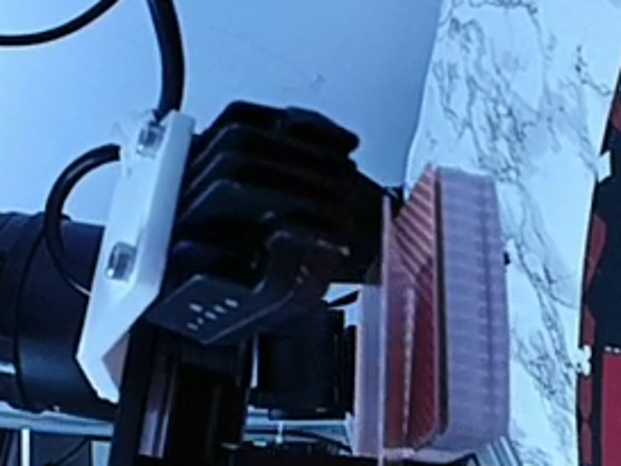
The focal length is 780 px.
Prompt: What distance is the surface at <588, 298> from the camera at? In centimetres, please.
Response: 36.4 cm

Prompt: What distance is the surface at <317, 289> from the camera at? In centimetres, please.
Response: 13.0 cm

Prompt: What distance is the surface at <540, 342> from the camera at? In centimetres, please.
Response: 41.9 cm

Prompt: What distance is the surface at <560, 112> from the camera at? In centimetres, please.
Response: 40.3 cm

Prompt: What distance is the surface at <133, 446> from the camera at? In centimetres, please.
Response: 18.2 cm

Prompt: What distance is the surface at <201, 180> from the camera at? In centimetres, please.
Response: 13.1 cm

